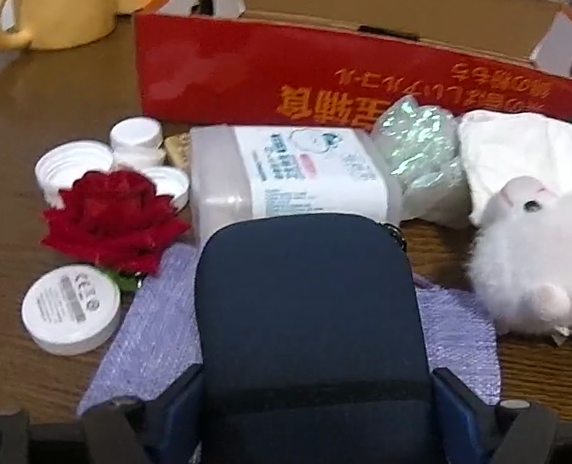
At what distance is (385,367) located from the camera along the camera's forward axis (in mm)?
133

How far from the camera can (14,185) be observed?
26.8 cm

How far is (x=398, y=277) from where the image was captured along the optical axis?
15.2cm

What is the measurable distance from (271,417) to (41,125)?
270 millimetres

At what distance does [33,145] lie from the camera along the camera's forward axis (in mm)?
298

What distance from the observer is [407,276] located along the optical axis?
0.502 feet

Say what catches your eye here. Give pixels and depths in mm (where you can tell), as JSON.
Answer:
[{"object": "purple cloth", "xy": [146, 344], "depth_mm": 187}, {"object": "white disc", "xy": [70, 311], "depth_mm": 193}, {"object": "open red cardboard box", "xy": [321, 83], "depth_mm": 290}, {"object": "clear wipes tub", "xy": [292, 177]}, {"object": "navy zip case", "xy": [310, 307], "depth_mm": 145}]

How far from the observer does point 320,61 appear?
0.922 ft

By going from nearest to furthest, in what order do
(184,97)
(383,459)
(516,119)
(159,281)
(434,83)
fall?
(383,459)
(159,281)
(516,119)
(434,83)
(184,97)

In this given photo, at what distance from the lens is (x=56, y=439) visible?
3.55 inches

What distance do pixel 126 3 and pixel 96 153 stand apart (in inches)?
11.08

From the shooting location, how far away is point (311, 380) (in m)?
0.132

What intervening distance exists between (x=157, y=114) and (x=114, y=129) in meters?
0.034

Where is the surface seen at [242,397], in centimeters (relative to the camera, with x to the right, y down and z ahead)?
(-1.1, 4.1, 13.1)

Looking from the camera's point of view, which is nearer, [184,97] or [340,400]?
[340,400]

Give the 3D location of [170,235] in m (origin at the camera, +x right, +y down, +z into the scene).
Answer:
(-0.047, 0.001, 0.219)

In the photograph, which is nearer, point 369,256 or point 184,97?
point 369,256

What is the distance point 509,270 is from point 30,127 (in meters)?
0.291
